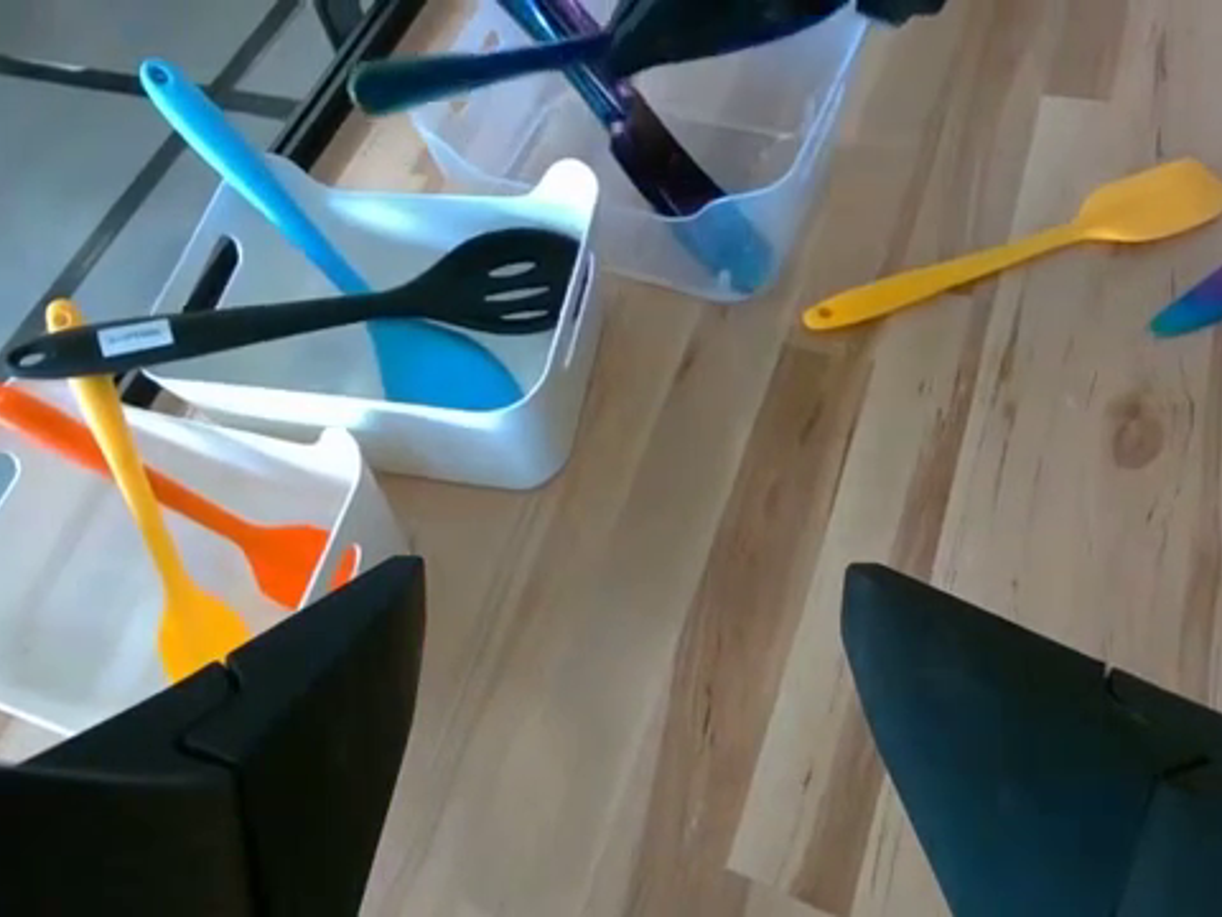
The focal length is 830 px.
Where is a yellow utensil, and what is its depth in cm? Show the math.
Position in the image: (1169, 199)
Opposite edges: (804, 321), (1220, 183)
Apparent size = √((1220 − 804)² + (321 − 183)²) = 438 px
True size ≈ 21.1 cm
Distance = focal length × true size / apparent size = 830 × 21.1 / 438 = 40.0 cm
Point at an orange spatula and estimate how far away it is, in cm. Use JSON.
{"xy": [281, 548], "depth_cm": 36.4}
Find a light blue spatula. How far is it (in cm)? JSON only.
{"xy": [439, 368], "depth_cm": 38.5}
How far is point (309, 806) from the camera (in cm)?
7.2
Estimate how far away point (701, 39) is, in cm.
35.1
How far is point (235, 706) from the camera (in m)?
0.068
